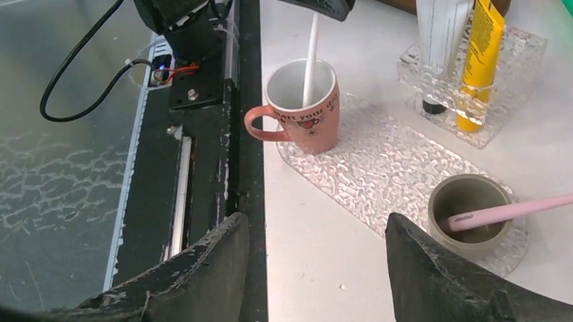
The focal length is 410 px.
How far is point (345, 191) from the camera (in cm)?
42.2
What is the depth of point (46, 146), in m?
0.53
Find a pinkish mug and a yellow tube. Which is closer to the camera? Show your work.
Pinkish mug: pixel (308, 123), depth ≈ 38.4 cm
Yellow tube: pixel (488, 20), depth ≈ 31.9 cm
Compare the depths: 31.9 < 38.4
Closer to the camera: yellow tube
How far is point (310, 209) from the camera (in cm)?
42.0
